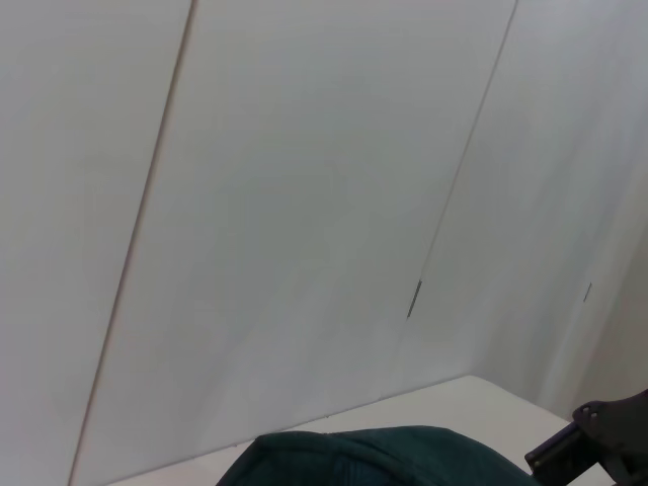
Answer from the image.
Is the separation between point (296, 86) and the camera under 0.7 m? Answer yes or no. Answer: yes
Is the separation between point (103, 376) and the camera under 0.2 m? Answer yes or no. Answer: no
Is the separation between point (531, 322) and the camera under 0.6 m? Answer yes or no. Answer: no
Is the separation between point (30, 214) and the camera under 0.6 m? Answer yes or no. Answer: yes
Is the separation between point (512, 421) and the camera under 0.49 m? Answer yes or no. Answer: no
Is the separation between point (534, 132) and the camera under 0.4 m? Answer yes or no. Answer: no
